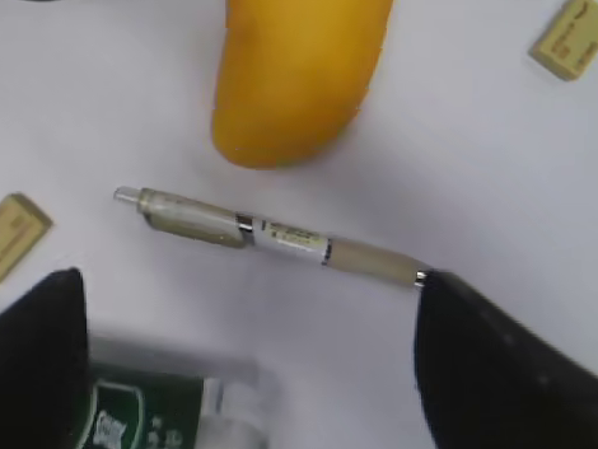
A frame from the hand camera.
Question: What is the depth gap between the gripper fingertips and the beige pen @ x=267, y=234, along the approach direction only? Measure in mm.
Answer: Approx. 128 mm.

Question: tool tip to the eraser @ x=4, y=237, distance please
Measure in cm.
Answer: roughly 16.3 cm

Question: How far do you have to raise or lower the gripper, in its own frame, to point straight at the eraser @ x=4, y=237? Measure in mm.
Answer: Move the gripper 52 mm down.

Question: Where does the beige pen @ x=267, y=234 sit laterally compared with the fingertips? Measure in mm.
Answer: Close to 10 mm right.

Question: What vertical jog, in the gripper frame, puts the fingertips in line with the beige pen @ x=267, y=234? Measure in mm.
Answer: Shift 55 mm down.

